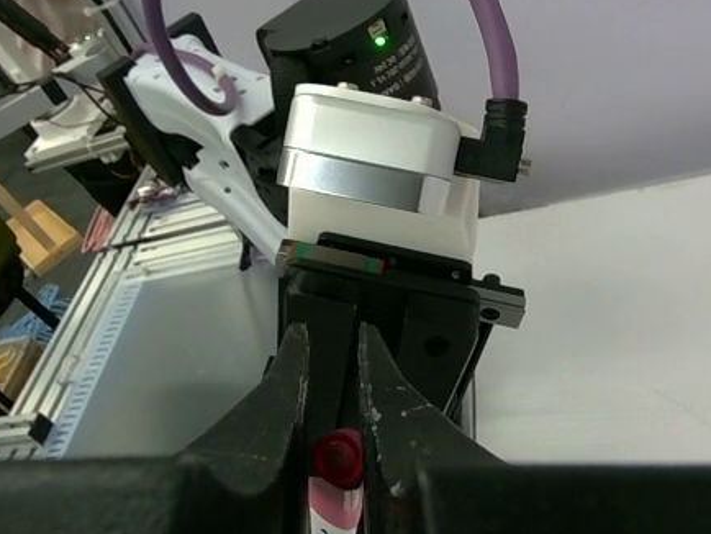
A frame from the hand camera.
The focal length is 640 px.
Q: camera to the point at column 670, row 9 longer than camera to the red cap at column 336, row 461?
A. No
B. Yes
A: B
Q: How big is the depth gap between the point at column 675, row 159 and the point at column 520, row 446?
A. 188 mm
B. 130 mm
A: A
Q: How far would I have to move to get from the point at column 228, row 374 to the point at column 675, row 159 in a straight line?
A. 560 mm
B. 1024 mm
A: A
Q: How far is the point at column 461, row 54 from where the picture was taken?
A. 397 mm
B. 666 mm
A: B
